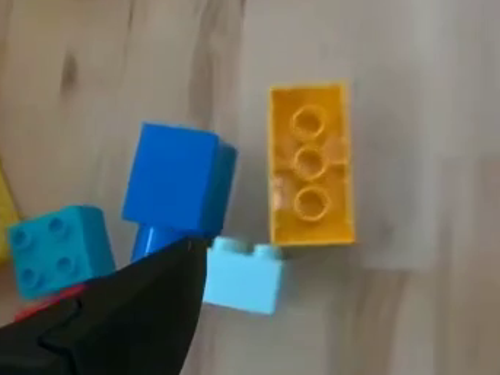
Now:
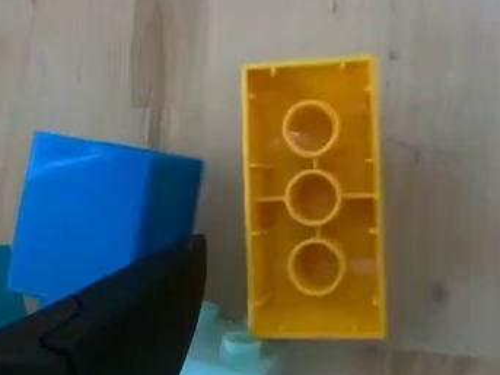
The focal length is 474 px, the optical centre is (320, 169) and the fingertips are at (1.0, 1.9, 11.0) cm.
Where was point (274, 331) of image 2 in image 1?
[286, 241]
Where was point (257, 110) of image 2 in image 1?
[276, 113]
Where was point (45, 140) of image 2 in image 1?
[151, 129]
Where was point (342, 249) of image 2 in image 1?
[326, 193]
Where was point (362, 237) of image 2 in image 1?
[338, 185]
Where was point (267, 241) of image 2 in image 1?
[281, 190]
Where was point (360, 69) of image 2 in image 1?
[337, 90]
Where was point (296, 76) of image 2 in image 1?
[299, 94]
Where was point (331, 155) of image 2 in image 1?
[320, 139]
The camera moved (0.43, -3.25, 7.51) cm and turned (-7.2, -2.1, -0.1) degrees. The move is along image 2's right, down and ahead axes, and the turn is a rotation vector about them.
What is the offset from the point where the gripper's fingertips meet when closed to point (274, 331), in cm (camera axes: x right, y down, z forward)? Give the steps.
In image 1: (286, 241)
Lens distortion: small
Corrected for the turn = (286, 241) rotated by (7.2, 2.1, 0.1) degrees = (304, 181)
Disparity in y = 181 − 331 = -150 px
Pixels from centre = 181 − 169 = 12 px
Depth = (focal length × move down − pixels from centre × move ahead) ÷ disparity = (474 × (-3.25) − 12 × 7.51) ÷ (-150) = (-1540.5 − 90.12) ÷ (-150) = -1630.62 ÷ (-150) = 10.9 cm
Right of the camera = (x − centre x) × depth ÷ focal length = (274 − 320) × 10.9 ÷ 474 = -1.1 cm
Down from the camera = (y − centre y) × depth ÷ focal length = (331 − 169) × 10.9 ÷ 474 = 3.7 cm
From the fingertips = (right, down, depth) − fingertips = (-1.1, 3.7, 10.9) − (1.0, 1.9, 11.0) = (-2.1, 1.8, -0.1) cm
Is that point where the fingertips would close? maybe
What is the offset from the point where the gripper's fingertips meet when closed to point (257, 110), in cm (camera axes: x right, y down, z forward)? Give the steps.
In image 1: (276, 113)
Lens distortion: small
Corrected for the turn = (276, 113) rotated by (7.2, 2.1, 0.1) degrees = (293, 52)
Disparity in y = 52 − 110 = -58 px
Pixels from centre = 52 − 169 = -117 px
Depth = (focal length × move down − pixels from centre × move ahead) ÷ disparity = (474 × (-3.25) − (-117) × 7.51) ÷ (-58) = (-1540.5 − (-878.67)) ÷ (-58) = -661.83 ÷ (-58) = 11.4 cm
Right of the camera = (x − centre x) × depth ÷ focal length = (257 − 320) × 11.4 ÷ 474 = -1.5 cm
Down from the camera = (y − centre y) × depth ÷ focal length = (110 − 169) × 11.4 ÷ 474 = -1.4 cm
From the fingertips = (right, down, depth) − fingertips = (-1.5, -1.4, 11.4) − (1.0, 1.9, 11.0) = (-2.5, -3.3, 0.4) cm
Is that point where the fingertips would close? no
